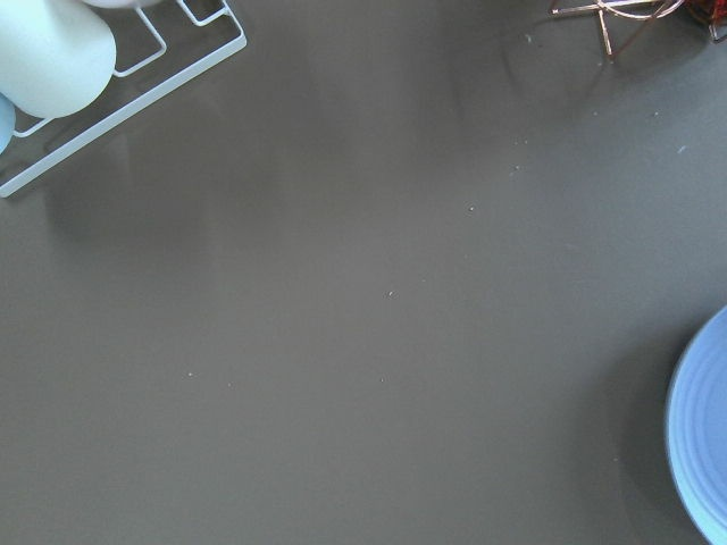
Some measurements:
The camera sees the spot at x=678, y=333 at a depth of 16.0 in.
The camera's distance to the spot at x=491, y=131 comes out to 16.3 in.
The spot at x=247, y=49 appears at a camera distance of 16.4 in.
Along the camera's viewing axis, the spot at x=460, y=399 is 15.7 in out.
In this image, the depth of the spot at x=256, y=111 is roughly 16.3 in.
